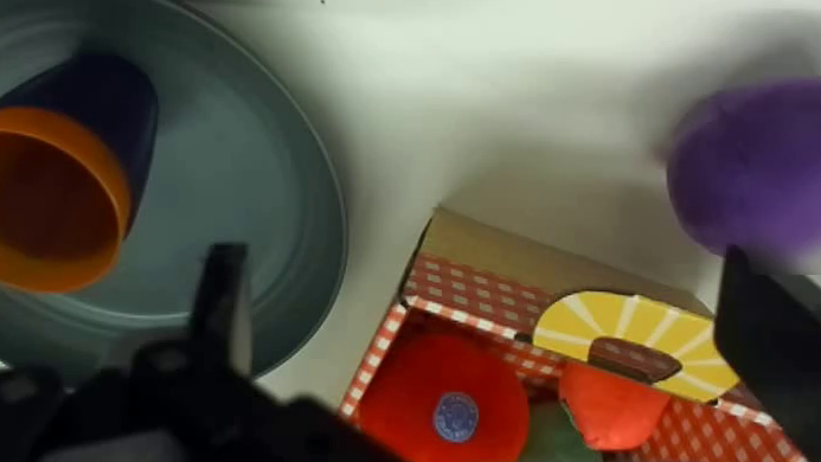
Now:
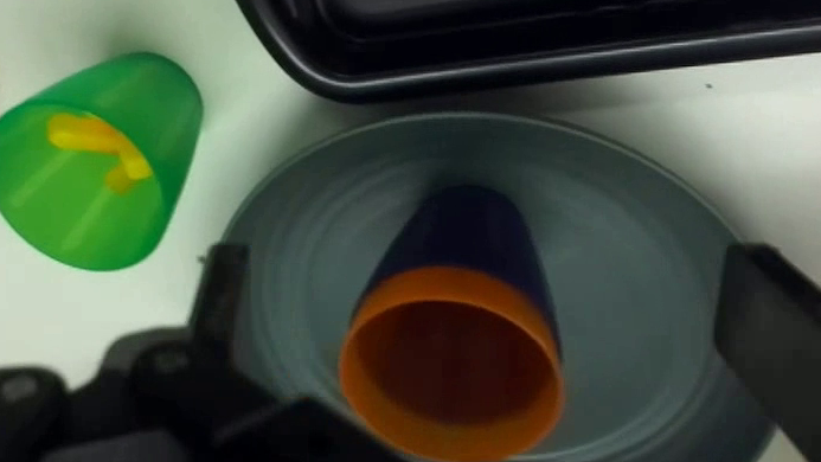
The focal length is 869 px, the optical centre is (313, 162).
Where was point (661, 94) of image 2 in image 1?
[284, 1]
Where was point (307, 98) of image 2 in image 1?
out of view
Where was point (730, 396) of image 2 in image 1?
[308, 278]
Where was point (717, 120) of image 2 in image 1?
[326, 34]
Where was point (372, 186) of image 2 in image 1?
[22, 40]
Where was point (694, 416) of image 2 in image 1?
[281, 294]
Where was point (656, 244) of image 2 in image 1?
[267, 137]
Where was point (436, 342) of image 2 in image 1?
[51, 191]
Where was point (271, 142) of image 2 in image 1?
out of view
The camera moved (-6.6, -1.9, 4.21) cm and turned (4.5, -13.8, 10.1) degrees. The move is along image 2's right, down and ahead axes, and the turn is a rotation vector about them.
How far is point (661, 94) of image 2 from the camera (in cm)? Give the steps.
In image 1: (284, 1)
Lens distortion: small
Corrected for the turn = (284, 1) rotated by (-4.5, 13.8, -10.1) degrees = (472, 58)
Parallax in x = 472 - 661 = -189 px
Pixels from centre = 472 - 313 = 159 px
Depth = (focal length * move right - pixels from centre * move ahead) / parallax = (869 * (-6.6) - 159 * 4.21) / (-189) = (-5735.4 - 669.39) / (-189) = -6404.79 / (-189) = 33.9 cm
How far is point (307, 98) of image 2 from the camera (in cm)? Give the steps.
In image 1: out of view, so can't triangulate
Depth ~ 38.4 cm
